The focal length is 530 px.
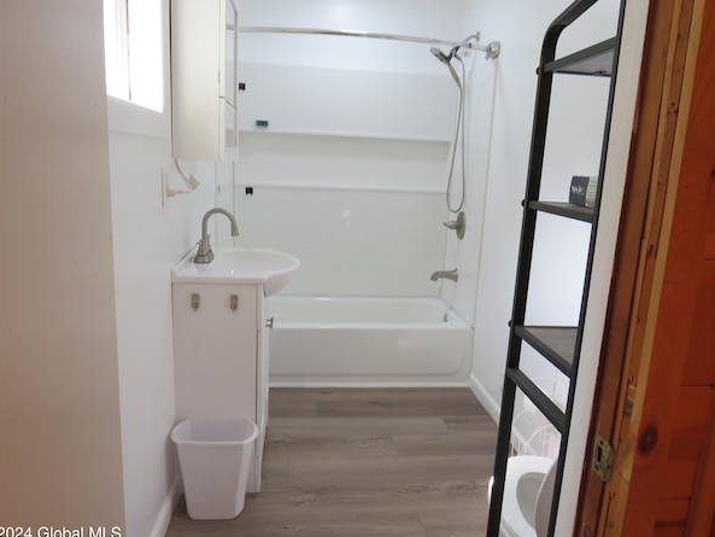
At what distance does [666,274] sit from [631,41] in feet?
1.02

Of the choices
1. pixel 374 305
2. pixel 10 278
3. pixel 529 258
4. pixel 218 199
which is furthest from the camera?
pixel 374 305

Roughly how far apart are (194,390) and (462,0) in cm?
319

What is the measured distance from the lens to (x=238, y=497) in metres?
2.05

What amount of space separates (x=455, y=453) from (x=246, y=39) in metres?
3.01

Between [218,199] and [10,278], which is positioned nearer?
[10,278]

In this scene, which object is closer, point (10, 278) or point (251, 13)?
point (10, 278)

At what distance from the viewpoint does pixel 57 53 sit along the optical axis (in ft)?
2.16

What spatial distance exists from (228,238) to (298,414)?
148 cm

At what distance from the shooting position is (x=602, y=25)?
6.35ft

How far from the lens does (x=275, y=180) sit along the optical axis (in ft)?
12.7

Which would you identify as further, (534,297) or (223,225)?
(223,225)

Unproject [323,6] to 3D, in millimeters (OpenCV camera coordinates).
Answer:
(-233, -1816, 3665)

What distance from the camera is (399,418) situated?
292cm

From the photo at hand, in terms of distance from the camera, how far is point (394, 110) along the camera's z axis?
3.81m

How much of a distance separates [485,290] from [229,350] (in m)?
1.66

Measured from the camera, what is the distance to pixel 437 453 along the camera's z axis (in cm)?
258

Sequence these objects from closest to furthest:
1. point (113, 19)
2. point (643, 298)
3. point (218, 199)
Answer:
1. point (643, 298)
2. point (113, 19)
3. point (218, 199)

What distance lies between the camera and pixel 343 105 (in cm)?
378

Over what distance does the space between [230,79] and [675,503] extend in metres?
3.08

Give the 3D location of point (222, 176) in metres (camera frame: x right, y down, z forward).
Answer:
(-0.88, -0.60, 3.45)

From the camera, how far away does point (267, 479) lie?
231 centimetres

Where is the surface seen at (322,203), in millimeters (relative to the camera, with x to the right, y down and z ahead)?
(-259, -485, 3930)
